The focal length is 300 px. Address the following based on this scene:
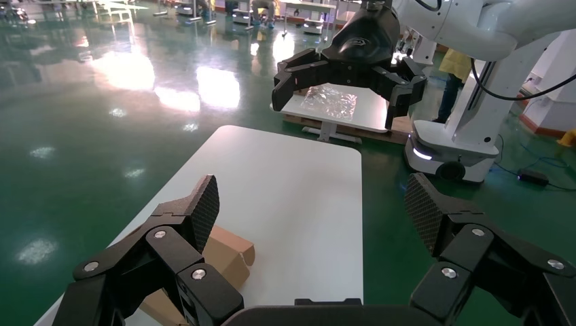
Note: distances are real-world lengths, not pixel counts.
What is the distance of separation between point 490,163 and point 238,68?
277.8cm

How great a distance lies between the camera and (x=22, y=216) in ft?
4.546

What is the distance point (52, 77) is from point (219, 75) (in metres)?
1.631

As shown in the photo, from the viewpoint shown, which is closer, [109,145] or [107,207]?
[107,207]

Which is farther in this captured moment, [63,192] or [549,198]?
[549,198]

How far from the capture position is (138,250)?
4.08 inches

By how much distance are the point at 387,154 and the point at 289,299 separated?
1.892m

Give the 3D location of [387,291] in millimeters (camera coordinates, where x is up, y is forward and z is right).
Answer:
(-548, 1288, 431)

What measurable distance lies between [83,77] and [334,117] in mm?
2881

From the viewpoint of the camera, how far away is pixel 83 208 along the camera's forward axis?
146.0cm

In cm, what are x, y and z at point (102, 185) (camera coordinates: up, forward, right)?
(-10.6, 162.0, -102.7)

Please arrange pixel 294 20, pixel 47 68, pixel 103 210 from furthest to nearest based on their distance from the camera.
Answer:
pixel 294 20
pixel 47 68
pixel 103 210

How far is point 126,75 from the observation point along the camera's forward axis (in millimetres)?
3096

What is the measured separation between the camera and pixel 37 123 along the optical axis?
2140mm

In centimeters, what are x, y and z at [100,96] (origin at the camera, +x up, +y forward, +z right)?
(62.9, 261.4, -167.7)

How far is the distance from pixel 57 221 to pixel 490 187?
2679mm

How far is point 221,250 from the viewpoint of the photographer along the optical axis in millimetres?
623

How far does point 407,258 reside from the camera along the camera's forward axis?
1451 mm

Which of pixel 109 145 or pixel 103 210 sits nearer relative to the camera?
pixel 103 210

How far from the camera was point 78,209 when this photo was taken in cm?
145.8

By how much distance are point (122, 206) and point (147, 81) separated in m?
1.937

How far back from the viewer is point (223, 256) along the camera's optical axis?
0.612 m

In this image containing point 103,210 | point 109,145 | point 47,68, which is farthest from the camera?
point 47,68
